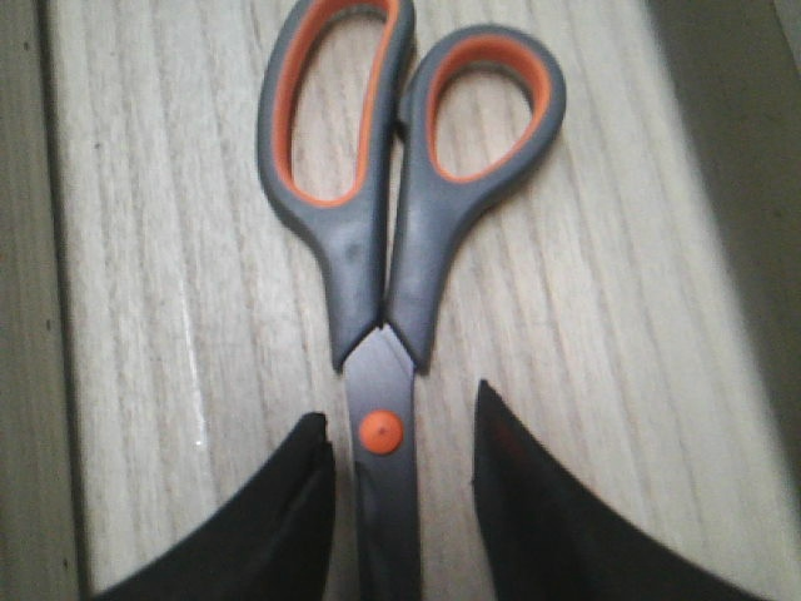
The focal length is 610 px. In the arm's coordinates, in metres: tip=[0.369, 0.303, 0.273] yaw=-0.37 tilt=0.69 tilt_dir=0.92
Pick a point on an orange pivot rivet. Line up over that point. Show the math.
Orange pivot rivet: pixel (382, 426)
Going straight down, the gripper lands at: (386, 459)
Gap right in the picture ≈ -0.002 m
Gap up in the picture ≈ 0.007 m
Picture right, in the arm's axes = (cos(yaw), sin(yaw)) = (cos(-0.37), sin(-0.37)) = (0.932, -0.362)
Picture up, in the arm's axes = (-sin(yaw), cos(yaw)) = (0.362, 0.932)
Move = gap right × picture right + gap up × picture up = -0.002 × (0.932, -0.362) + 0.007 × (0.362, 0.932) = (0.001, 0.007) m
Target = tip + move = (0.369, 0.303) + (0.001, 0.007) = (0.370, 0.310) m
Distance to move = √(0.001² + 0.007²) = 0.007 m
Lined up before moving (within 0.02 m)? 0.007 < 0.02, so yes
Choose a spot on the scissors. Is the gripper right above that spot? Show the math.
Scissors: pixel (382, 324)
Going straight down, the gripper lands at: (386, 459)
Gap right in the picture ≈ -0.001 m
Gap up in the picture ≈ 0.031 m
Picture right, in the arm's axes = (cos(yaw), sin(yaw)) = (cos(-0.37), sin(-0.37)) = (0.932, -0.362)
Picture up, in the arm's axes = (-sin(yaw), cos(yaw)) = (0.362, 0.932)
Move = gap right × picture right + gap up × picture up = -0.001 × (0.932, -0.362) + 0.031 × (0.362, 0.932) = (0.010, 0.029) m
Target = tip + move = (0.369, 0.303) + (0.010, 0.029) = (0.379, 0.332) m
Distance to move = √(0.010² + 0.029²) = 0.031 m
Lined up (within 0.02 m)? 0.031 ≥ 0.02, so no
